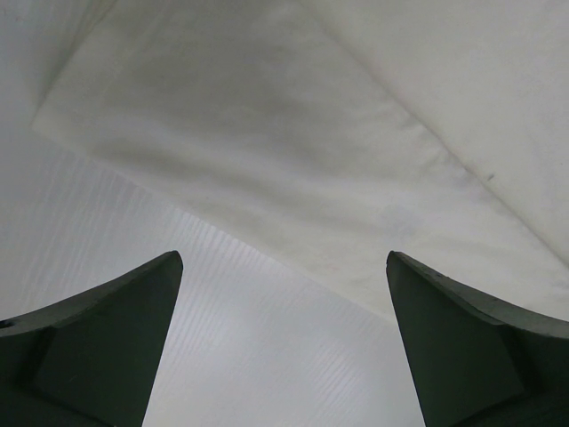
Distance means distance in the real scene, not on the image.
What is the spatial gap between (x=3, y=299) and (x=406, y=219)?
0.256m

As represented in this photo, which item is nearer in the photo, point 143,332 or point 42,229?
point 143,332

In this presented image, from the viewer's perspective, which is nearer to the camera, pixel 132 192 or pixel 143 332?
pixel 143 332

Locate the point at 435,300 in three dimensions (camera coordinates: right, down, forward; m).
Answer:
(0.043, 0.024, 0.101)

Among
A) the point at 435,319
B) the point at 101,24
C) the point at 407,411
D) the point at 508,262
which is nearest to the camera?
the point at 435,319

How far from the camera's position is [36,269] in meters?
0.206

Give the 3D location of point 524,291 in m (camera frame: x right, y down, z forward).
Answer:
(0.182, 0.055, 0.263)

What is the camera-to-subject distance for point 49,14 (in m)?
0.155

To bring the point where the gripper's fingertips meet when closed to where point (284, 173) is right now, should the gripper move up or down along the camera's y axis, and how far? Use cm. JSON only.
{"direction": "up", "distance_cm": 4.4}

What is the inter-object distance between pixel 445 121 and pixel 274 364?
0.674 feet

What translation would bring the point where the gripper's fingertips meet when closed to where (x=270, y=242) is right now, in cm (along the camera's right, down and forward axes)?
(-0.8, -0.3, 7.0)

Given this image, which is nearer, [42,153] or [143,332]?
[143,332]

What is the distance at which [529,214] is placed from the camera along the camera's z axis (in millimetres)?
235

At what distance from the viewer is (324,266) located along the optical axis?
0.761ft

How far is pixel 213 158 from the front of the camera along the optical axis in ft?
0.631

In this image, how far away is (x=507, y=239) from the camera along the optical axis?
0.239 m

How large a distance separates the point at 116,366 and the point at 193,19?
0.150 m

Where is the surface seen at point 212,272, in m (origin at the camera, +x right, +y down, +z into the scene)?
(-0.047, 0.034, 0.223)

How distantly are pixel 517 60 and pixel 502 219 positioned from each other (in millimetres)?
98

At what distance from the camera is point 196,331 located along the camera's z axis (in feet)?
0.792

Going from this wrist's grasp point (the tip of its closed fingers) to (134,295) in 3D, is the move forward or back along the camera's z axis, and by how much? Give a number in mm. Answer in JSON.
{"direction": "back", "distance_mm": 44}

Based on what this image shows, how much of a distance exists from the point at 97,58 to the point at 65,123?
0.121 ft

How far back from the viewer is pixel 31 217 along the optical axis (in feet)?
0.631

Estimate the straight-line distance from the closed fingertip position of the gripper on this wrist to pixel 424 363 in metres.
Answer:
0.067

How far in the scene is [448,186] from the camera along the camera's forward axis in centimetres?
21.6

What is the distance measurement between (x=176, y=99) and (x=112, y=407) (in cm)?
14.0

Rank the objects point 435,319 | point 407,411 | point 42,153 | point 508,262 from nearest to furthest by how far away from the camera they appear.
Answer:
point 435,319
point 42,153
point 508,262
point 407,411
